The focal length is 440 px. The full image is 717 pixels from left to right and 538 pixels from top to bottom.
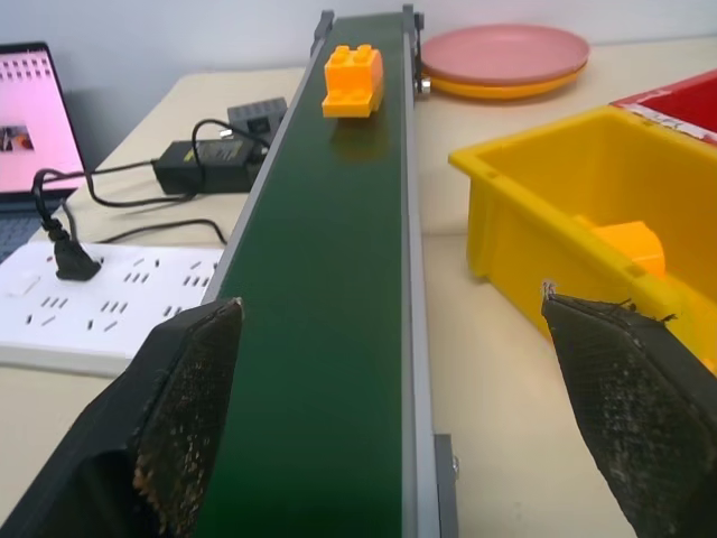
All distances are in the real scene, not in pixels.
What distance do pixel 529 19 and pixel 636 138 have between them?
411mm

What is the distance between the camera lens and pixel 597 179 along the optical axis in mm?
296

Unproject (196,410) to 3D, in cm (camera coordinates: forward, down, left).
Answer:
(7.2, 2.3, 2.7)

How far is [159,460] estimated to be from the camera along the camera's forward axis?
2.38 inches

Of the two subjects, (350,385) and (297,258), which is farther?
(297,258)

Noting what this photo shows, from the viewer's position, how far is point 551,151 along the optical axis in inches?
10.74

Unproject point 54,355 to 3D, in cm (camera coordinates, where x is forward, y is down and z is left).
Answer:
(25.5, 5.0, 17.7)

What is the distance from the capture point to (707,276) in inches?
9.75

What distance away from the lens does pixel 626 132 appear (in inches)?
10.50

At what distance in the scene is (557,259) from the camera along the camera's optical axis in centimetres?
21.1

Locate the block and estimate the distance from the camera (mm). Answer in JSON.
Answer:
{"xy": [353, 77], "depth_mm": 302}

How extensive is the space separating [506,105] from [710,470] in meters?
0.48

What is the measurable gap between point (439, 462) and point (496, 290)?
0.532 ft

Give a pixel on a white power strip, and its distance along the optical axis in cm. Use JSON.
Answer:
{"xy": [77, 308], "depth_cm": 27.7}

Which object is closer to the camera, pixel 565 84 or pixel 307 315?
pixel 307 315

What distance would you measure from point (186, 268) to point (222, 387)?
225 mm

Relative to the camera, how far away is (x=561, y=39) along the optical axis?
529mm

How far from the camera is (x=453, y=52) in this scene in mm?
551
